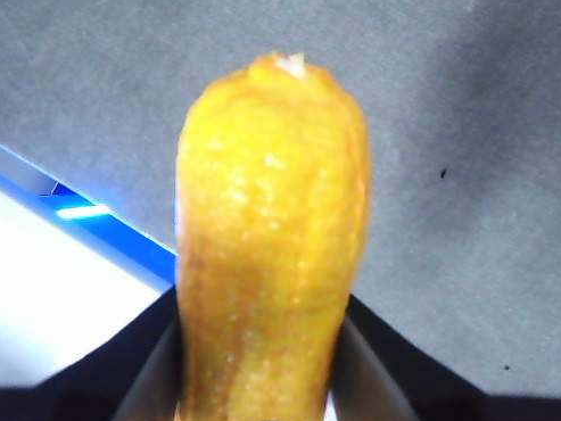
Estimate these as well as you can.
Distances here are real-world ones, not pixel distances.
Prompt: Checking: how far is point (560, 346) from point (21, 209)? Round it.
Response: The distance from point (560, 346) to point (21, 209) is 35 cm.

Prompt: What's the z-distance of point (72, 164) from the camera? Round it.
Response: Looking through the camera, point (72, 164) is about 33 cm away.

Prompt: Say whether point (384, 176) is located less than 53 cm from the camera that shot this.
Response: Yes.

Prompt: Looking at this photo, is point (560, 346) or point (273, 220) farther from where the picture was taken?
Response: Of point (560, 346) and point (273, 220), the one with the larger depth is point (560, 346).

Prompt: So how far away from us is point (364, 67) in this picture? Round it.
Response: From the lens, point (364, 67) is about 30 cm away.

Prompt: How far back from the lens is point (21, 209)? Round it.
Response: The z-distance from the camera to point (21, 209) is 34 cm.

